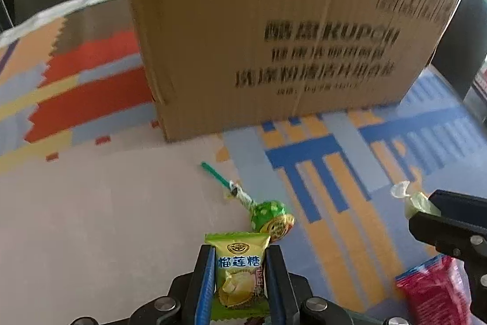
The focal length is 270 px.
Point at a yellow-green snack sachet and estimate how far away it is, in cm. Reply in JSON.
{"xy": [239, 252], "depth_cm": 11.9}
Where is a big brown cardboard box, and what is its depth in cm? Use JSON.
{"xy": [264, 16], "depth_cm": 12.2}
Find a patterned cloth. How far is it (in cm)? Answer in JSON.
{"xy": [43, 204], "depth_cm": 17.1}
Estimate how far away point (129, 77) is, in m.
0.241
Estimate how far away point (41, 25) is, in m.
0.335
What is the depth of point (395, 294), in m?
0.150
